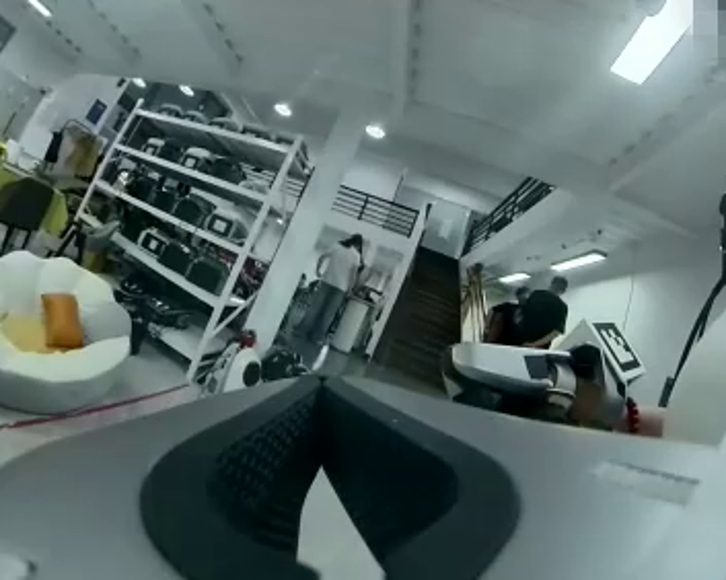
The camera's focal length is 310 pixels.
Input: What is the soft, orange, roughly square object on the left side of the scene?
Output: A cushion.
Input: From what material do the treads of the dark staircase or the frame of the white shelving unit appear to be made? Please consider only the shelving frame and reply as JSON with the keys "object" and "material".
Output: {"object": "shelving frame", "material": "metal"}
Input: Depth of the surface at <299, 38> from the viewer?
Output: Approximately 208 centimetres.
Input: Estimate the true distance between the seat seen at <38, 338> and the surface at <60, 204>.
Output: Approximately 187 centimetres.
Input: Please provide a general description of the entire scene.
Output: The photograph shows a bright indoor workspace with white walls, ceiling lights and a staircase leading to an upper level with railings. Shelves filled with equipment stand on the left near a rounded padded chair, and people are visible in the background. A dark gripper occupies the foreground.
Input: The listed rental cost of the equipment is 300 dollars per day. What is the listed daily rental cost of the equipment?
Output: The listed rental cost of the equipment is 300 dollars per day.
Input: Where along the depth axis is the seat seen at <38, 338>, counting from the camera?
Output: Approximately 97 centimetres.
